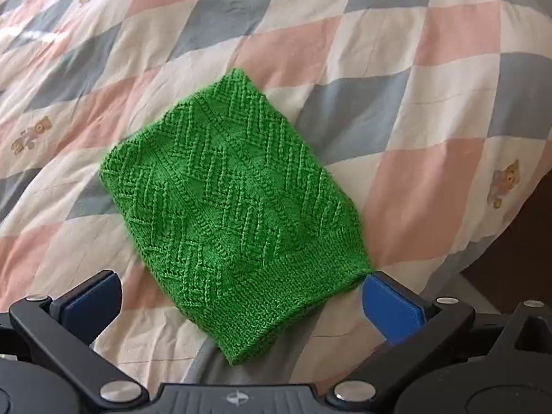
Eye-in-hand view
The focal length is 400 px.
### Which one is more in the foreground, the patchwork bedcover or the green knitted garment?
the green knitted garment

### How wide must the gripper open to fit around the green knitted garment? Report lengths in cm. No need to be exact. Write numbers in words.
twenty centimetres

